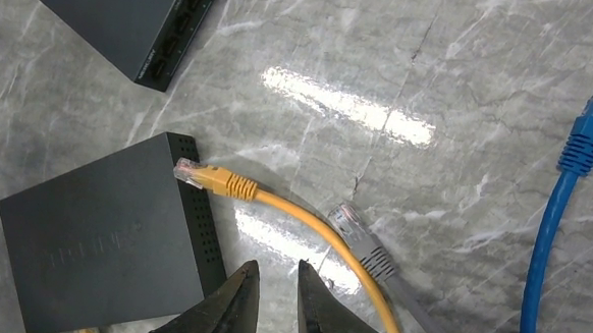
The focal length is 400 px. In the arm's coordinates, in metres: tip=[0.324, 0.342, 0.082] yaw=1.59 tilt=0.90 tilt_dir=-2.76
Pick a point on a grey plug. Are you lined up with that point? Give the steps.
Grey plug: at (360, 240)
Where the gripper would land if it went straight down: (332, 252)
Gap right in the image ≈ 0.014 m
Gap up in the image ≈ 0.006 m
Image right, in the arm's axes = (cos(yaw), sin(yaw)) = (cos(1.59), sin(1.59)) = (-0.019, 1.000)
Image up, in the arm's axes = (-sin(yaw), cos(yaw)) = (-1.000, -0.019)
Move = gap right × image right + gap up × image up = 0.014 × (-0.019, 1.000) + 0.006 × (-1.000, -0.019) = (-0.006, 0.014) m
Target = tip + move = (0.324, 0.342) + (-0.006, 0.014) = (0.318, 0.356) m
Distance to move = √((-0.006)² + 0.014²) = 0.015 m
Lined up (within 0.02 m)? 0.015 < 0.02, so yes
